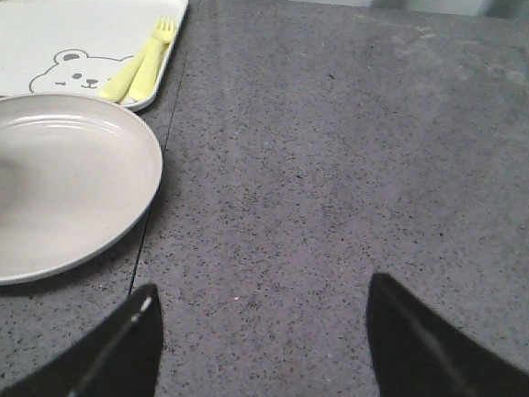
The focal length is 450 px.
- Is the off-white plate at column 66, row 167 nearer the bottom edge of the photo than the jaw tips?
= no
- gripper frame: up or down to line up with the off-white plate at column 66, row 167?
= down
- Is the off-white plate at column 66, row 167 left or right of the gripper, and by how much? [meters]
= 0.169 left
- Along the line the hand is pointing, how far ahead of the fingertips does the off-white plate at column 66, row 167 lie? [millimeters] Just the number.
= 267
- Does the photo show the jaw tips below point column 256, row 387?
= no
